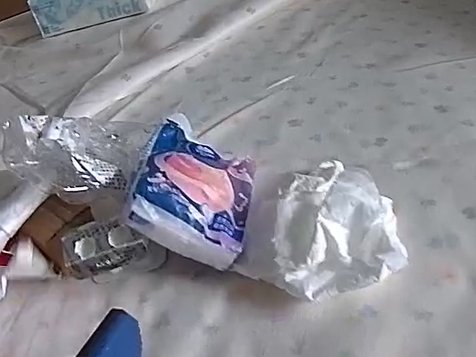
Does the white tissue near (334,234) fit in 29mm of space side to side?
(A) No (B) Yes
A
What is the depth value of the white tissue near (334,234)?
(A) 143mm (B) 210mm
B
